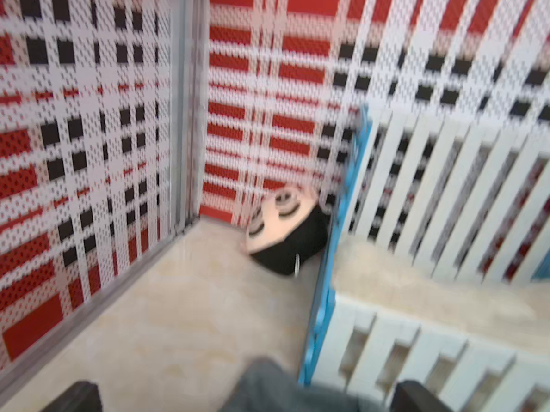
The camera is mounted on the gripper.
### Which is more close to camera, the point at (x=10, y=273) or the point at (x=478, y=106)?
The point at (x=10, y=273).

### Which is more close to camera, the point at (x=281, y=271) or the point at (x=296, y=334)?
The point at (x=296, y=334).

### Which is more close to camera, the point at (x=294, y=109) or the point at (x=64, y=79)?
The point at (x=64, y=79).

